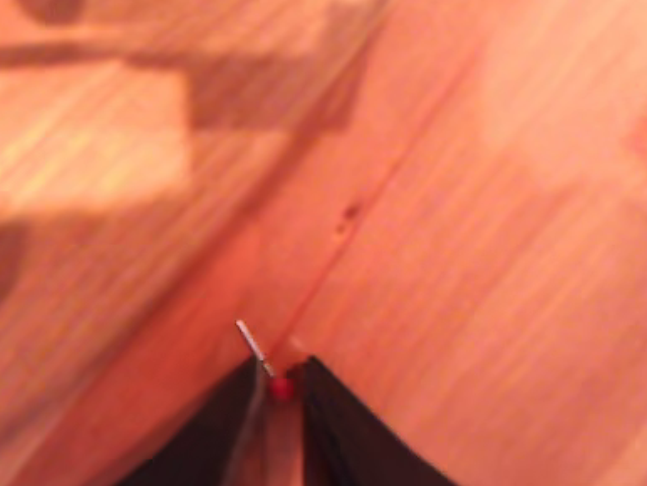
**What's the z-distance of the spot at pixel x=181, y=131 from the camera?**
The depth is 12.6 cm.

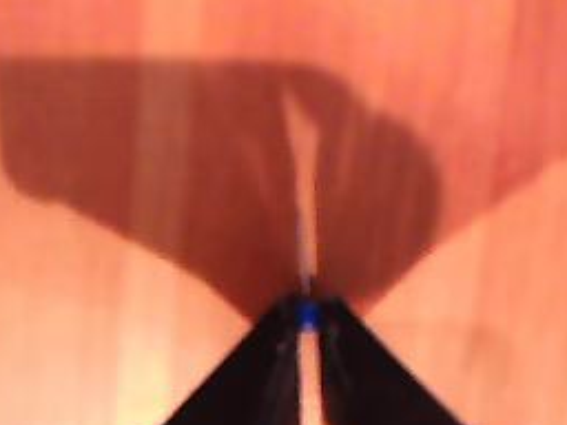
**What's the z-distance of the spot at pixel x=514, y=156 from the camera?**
The depth is 13.1 cm.

